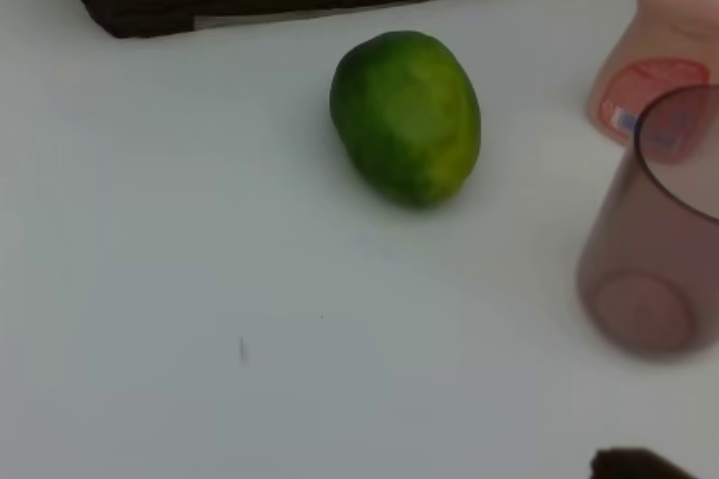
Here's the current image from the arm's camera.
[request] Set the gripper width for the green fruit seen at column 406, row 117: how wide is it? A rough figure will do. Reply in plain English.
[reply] Measured across, the green fruit seen at column 406, row 117 comes to 0.06 m.
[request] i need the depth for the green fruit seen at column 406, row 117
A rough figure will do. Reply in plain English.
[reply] Along the camera's viewing axis, the green fruit seen at column 406, row 117 is 0.44 m out.
